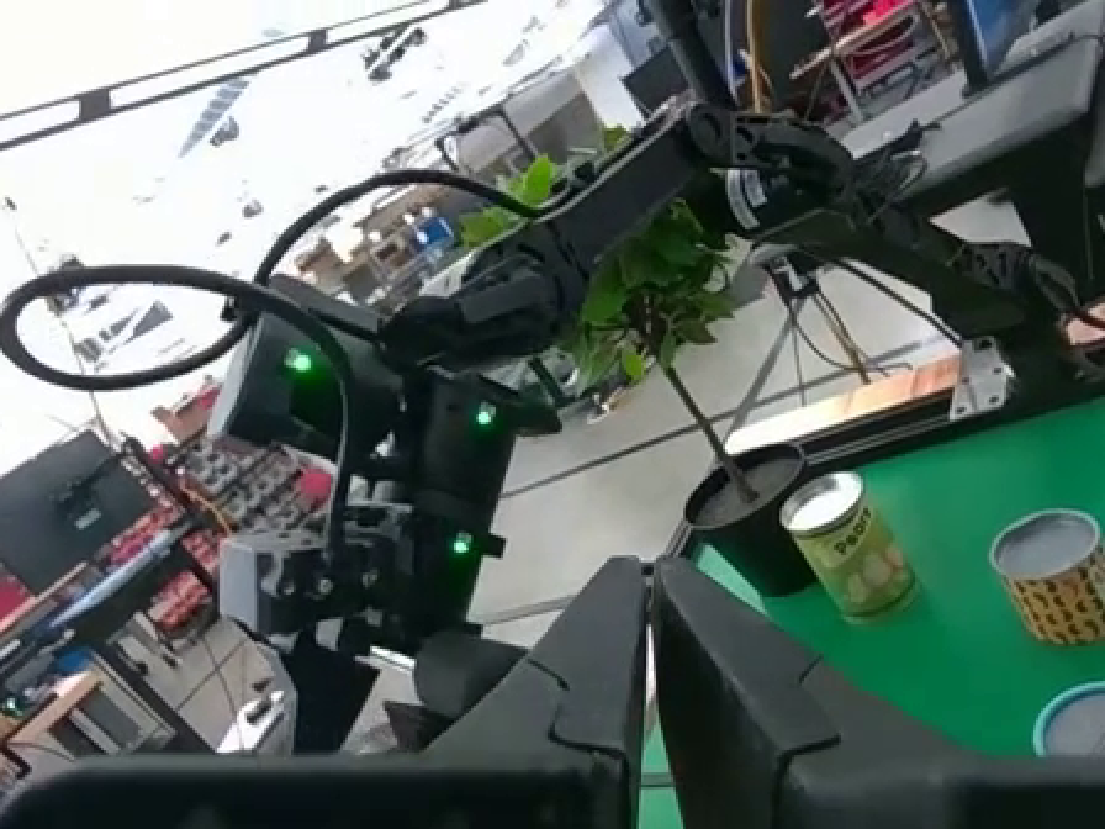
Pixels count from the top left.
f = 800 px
### Any idea how wide the can located at (832,521) is? Use inches.
2.5 inches

